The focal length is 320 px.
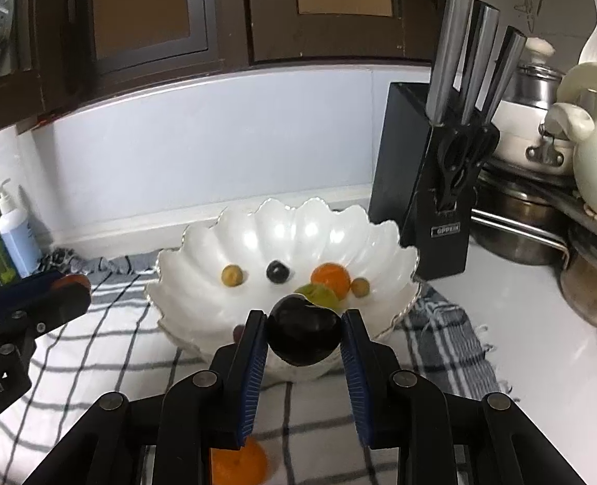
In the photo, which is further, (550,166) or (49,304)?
(550,166)

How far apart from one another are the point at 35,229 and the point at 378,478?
2.080 ft

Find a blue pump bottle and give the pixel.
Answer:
(17, 233)

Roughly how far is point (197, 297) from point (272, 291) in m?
0.09

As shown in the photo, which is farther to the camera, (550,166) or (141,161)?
(141,161)

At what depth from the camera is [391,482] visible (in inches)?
7.08

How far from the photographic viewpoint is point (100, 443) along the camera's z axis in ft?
0.17

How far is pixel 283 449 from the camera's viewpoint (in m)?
0.21

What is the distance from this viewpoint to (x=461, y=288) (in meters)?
0.36

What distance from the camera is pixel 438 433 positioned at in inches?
2.23

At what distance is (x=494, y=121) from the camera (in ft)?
1.18

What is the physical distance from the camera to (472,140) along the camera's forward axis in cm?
26.5

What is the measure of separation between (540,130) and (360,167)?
0.942ft

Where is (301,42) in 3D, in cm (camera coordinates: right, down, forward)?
(0.4, -31.8, 43.8)

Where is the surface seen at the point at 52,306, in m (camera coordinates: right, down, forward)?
(-0.121, 0.032, 0.120)

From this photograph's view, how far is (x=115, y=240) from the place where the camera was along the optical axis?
1.536ft

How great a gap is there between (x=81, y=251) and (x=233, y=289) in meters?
0.31

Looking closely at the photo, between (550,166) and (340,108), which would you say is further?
(340,108)

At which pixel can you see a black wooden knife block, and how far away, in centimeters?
(429, 182), 32.2 centimeters
